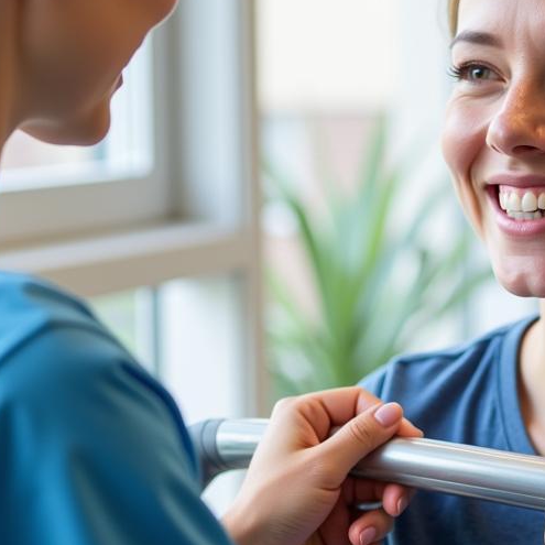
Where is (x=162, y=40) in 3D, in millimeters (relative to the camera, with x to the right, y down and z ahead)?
(-174, -366, 2346)

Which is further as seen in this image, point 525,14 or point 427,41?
point 427,41

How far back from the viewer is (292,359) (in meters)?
2.97

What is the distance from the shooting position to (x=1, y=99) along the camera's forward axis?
0.81 m

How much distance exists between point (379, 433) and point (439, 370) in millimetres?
305

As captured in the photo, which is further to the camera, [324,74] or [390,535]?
[324,74]

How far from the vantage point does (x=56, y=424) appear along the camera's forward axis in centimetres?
68

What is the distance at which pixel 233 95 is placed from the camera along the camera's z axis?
233cm

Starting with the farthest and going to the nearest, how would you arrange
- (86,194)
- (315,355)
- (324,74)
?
(324,74)
(315,355)
(86,194)

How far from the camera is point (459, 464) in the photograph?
1.09 metres

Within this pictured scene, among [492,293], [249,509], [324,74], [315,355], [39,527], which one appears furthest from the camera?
[324,74]

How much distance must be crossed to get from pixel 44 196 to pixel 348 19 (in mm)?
8913

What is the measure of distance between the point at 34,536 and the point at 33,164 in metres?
1.59

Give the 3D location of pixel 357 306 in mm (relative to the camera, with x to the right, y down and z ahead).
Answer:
(167, 67, 2940)

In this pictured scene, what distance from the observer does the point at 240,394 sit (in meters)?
2.40

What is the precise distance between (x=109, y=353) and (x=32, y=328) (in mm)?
41

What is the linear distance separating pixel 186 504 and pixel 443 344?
2795 millimetres

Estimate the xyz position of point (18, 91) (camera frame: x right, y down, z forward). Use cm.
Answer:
(-14, -10, 82)

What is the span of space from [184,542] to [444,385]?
0.73m

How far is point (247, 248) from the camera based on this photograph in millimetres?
2354

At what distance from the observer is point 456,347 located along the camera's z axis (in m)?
1.49

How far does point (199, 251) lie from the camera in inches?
88.3

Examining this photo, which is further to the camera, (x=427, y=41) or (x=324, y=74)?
(x=324, y=74)
